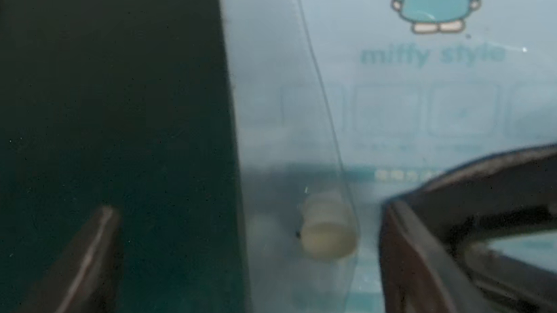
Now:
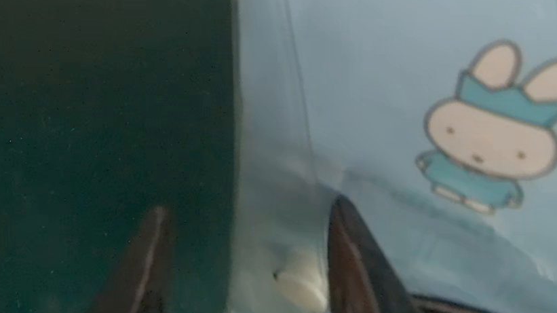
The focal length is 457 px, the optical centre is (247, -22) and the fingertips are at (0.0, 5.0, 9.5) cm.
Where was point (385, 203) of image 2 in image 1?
[380, 72]
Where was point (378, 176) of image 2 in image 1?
[369, 47]
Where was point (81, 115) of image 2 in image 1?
[118, 123]
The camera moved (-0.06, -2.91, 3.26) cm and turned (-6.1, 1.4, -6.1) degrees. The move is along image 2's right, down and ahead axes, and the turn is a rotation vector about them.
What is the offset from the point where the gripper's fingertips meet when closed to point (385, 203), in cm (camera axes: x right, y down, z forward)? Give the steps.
In image 1: (380, 72)
Lens distortion: small
With the camera's turn undone = (380, 72) rotated by (6.1, -1.4, 6.1) degrees = (358, 34)
Disparity in y = 34 - 203 = -169 px
Pixels from centre = 34 - (-22) = 56 px
Depth = (focal length × move down - pixels from centre × move ahead) / disparity = (457 × (-2.91) - 56 × 3.26) / (-169) = (-1329.87 - 182.56) / (-169) = -1512.43 / (-169) = 8.9 cm
Right of the camera ≈ 2.7 cm
Down from the camera ≈ 4.1 cm
From the fingertips = (right, down, depth) - fingertips = (2.7, 4.1, 8.9) - (0.0, 5.0, 9.5) = (2.7, -0.9, -0.6) cm
Between the fingers? maybe
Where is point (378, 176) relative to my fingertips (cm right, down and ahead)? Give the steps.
In image 1: (369, 47)
Lens distortion: small
With the camera's turn undone = (369, 47) rotated by (6.1, -1.4, 6.1) degrees = (350, 9)
Disparity in y = 9 - 176 = -167 px
Pixels from centre = 9 - (-22) = 31 px
Depth = (focal length × move down - pixels from centre × move ahead) / disparity = (457 × (-2.91) - 31 × 3.26) / (-167) = (-1329.87 - 101.06) / (-167) = -1430.93 / (-167) = 8.6 cm
Right of the camera ≈ 2.5 cm
Down from the camera ≈ 3.5 cm
From the fingertips = (right, down, depth) - fingertips = (2.5, 3.5, 8.6) - (0.0, 5.0, 9.5) = (2.5, -1.5, -0.9) cm
Between the fingers? no
